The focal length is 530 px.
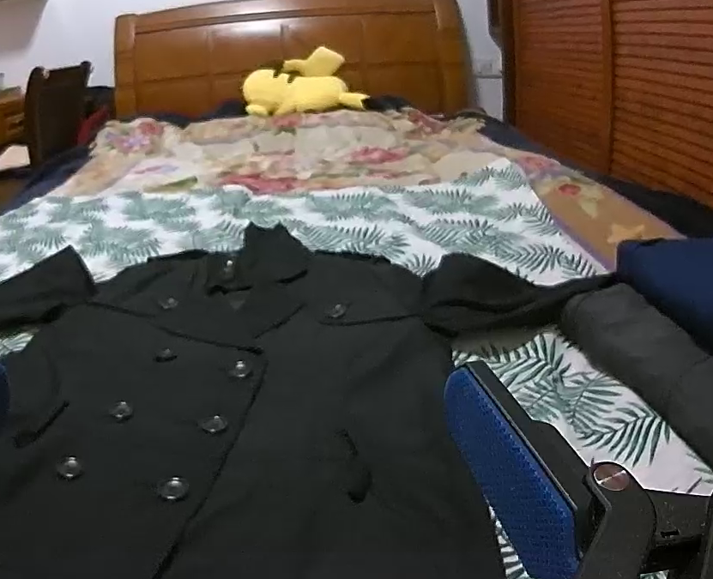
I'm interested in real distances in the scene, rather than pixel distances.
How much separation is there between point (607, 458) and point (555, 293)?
0.756 ft

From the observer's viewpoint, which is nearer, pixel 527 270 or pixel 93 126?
pixel 527 270

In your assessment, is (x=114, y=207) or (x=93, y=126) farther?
(x=93, y=126)

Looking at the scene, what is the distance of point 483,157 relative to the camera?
117.6cm

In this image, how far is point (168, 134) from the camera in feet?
5.613

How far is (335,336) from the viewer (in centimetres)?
58.9

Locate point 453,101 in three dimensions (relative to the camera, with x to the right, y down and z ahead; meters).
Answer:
(0.426, -0.751, 2.068)

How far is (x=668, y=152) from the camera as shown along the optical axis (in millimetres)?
936

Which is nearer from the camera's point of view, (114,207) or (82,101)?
(114,207)

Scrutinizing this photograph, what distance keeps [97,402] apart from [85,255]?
1.476 feet

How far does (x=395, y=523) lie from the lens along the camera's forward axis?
1.085 ft

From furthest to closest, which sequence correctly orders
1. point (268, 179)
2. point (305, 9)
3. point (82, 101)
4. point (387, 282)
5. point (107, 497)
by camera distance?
1. point (305, 9)
2. point (82, 101)
3. point (268, 179)
4. point (387, 282)
5. point (107, 497)

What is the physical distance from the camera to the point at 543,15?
143.5 centimetres

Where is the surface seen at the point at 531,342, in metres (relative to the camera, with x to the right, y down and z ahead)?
(0.194, 0.062, 0.558)

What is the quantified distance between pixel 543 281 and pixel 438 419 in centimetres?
36.9

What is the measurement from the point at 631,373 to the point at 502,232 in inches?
17.14

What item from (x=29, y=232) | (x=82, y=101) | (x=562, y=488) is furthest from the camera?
(x=82, y=101)

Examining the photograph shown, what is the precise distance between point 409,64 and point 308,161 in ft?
2.719

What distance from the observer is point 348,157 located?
4.882ft

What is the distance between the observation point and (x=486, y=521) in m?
0.315

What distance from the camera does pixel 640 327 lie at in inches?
18.08

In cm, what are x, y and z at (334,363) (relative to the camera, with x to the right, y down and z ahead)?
(-2.1, 7.5, 53.7)

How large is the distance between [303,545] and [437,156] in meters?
1.209
